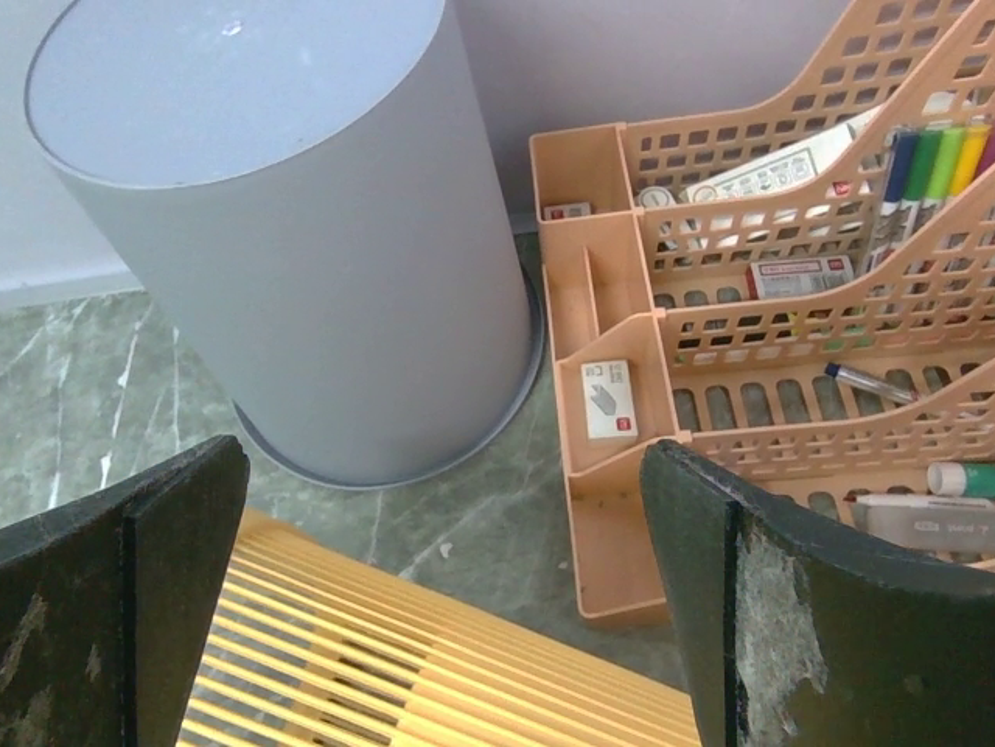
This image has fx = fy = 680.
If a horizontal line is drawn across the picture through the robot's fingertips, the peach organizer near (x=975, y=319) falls above it.
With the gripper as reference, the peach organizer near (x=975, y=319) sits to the right.
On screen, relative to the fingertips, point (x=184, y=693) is lower.
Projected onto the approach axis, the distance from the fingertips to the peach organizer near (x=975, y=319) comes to 21 cm.
